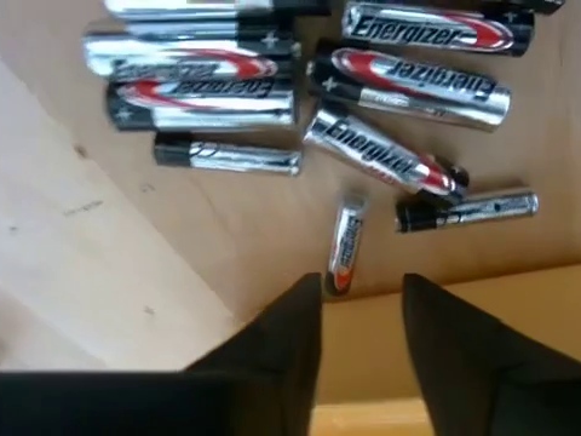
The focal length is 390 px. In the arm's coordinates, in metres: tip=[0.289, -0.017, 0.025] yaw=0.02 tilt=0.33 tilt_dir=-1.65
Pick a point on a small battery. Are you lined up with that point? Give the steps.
Small battery: at (346, 242)
Going straight down, the gripper lands at: (367, 216)
Offset right in the picture ≈ -0.007 m
Offset up in the picture ≈ -0.010 m
Picture right, in the arm's axes = (cos(yaw), sin(yaw)) = (cos(0.02), sin(0.02)) = (1.000, 0.020)
Picture up, in the arm's axes = (-sin(yaw), cos(yaw)) = (-0.020, 1.000)
Move = offset right · picture right + offset up · picture up = -0.007 · (1.000, 0.020) + (-0.010) · (-0.020, 1.000) = (-0.007, -0.010) m
Goal = tip + move = (0.289, -0.017) + (-0.007, -0.010) = (0.282, -0.027) m
Distance to move = √((-0.007)² + (-0.010)²) = 0.012 m
Lined up (within 0.02 m)? 0.012 < 0.02, so yes
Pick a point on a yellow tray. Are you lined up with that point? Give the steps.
Yellow tray: at (550, 327)
Going straight down, the gripper lands at: (367, 216)
Offset right in the picture ≈ 0.052 m
Offset up in the picture ≈ -0.011 m
Picture right, in the arm's axes = (cos(yaw), sin(yaw)) = (cos(0.02), sin(0.02)) = (1.000, 0.020)
Picture up, in the arm's axes = (-sin(yaw), cos(yaw)) = (-0.020, 1.000)
Move = offset right · picture right + offset up · picture up = 0.052 · (1.000, 0.020) + (-0.011) · (-0.020, 1.000) = (0.052, -0.010) m
Goal = tip + move = (0.289, -0.017) + (0.052, -0.010) = (0.341, -0.027) m
Distance to move = √(0.052² + (-0.010)²) = 0.053 m
Lined up (within 0.02 m)? 0.053 ≥ 0.02, so no
